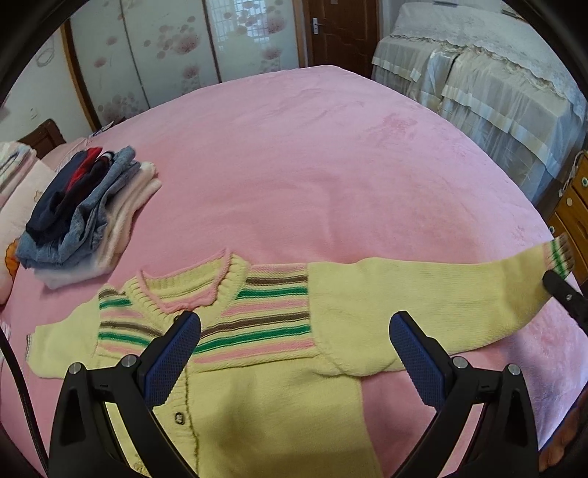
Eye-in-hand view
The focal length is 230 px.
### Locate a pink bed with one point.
(312, 165)

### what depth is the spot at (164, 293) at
Somewhere near 8.6 inches.

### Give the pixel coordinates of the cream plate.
I can't answer that: there isn't a cream plate in the photo.

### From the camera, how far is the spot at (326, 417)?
Approximately 5.5 inches.

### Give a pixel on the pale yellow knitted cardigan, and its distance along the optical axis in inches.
(265, 396), 6.0 inches

